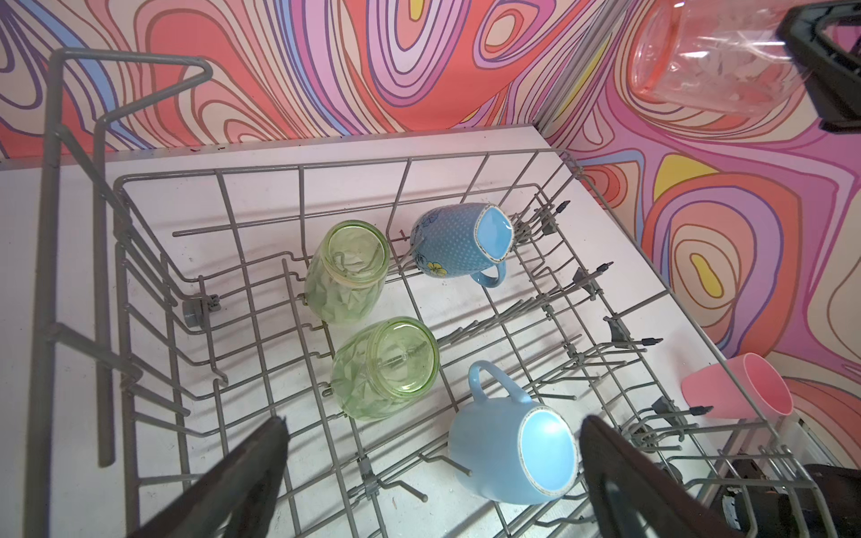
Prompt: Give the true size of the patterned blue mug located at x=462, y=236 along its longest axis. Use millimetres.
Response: 115 millimeters

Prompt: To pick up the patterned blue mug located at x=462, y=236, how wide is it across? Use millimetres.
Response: 74 millimeters

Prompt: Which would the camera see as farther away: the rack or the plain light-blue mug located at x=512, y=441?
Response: the rack

